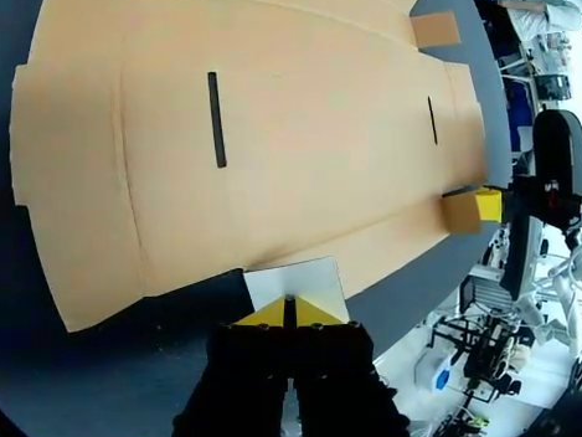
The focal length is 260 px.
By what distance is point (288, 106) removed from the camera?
0.120 m

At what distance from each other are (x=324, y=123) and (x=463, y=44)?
0.338 meters

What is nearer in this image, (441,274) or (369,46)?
(369,46)

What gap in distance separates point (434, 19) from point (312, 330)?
26.1 cm

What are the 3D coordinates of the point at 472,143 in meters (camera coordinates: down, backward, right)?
(-0.078, -0.225, 0.195)

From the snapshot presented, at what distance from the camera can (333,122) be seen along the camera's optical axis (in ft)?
0.446

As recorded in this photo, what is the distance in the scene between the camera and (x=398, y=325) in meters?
0.202

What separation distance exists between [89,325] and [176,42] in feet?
0.420

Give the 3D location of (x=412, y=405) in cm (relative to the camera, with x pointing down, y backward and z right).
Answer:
(208.8, -211.8, 132.6)

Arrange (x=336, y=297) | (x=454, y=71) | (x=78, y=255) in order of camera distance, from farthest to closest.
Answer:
(x=454, y=71) → (x=336, y=297) → (x=78, y=255)

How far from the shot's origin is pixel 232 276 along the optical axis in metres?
0.116

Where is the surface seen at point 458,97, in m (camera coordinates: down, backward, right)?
(-0.123, -0.211, 0.175)

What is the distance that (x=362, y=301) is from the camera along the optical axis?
0.553 ft

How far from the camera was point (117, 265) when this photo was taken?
0.289 feet

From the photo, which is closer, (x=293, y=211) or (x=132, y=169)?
(x=132, y=169)

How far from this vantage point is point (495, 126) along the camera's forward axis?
1.128ft

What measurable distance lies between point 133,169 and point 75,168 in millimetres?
26

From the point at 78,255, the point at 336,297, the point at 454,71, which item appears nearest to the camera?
the point at 78,255

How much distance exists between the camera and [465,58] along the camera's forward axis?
0.261 metres

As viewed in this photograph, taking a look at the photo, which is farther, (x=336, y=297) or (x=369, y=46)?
(x=369, y=46)

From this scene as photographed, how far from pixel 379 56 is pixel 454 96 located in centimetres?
12.3

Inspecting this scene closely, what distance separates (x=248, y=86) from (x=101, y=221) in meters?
0.087

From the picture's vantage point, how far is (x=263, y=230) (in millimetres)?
121
